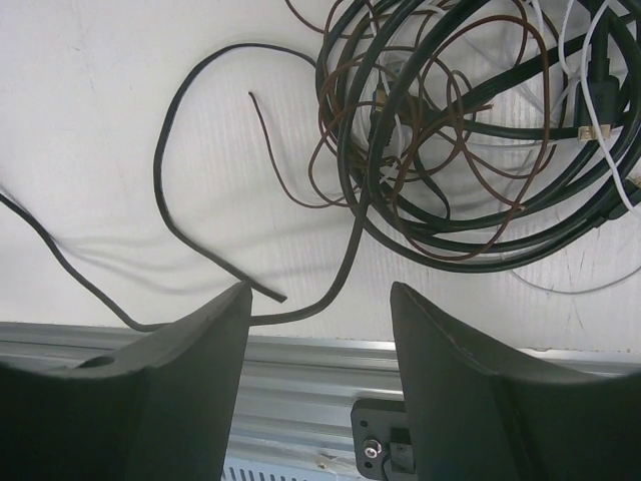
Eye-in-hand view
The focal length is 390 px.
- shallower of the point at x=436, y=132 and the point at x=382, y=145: The point at x=382, y=145
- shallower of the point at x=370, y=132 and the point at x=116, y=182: The point at x=370, y=132
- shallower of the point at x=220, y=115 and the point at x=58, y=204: The point at x=220, y=115
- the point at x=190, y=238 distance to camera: 30 cm
